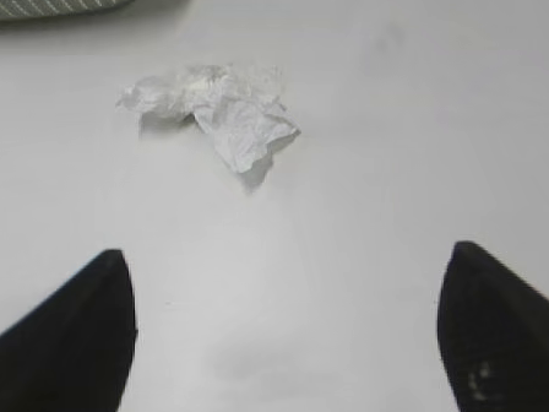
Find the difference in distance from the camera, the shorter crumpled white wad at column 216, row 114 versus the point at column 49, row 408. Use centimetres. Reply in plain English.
29 centimetres more distance.

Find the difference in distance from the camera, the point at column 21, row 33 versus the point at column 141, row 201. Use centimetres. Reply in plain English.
7 centimetres more distance.

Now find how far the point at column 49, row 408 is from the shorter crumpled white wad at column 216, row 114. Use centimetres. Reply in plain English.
It comes to 30 centimetres.

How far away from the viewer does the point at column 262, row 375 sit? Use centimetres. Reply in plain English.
Somewhere near 32 centimetres.

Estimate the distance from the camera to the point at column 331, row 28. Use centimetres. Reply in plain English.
Around 41 centimetres.

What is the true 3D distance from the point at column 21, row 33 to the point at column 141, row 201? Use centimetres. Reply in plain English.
approx 17 centimetres

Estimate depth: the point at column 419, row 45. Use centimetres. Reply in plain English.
Maybe 40 centimetres.

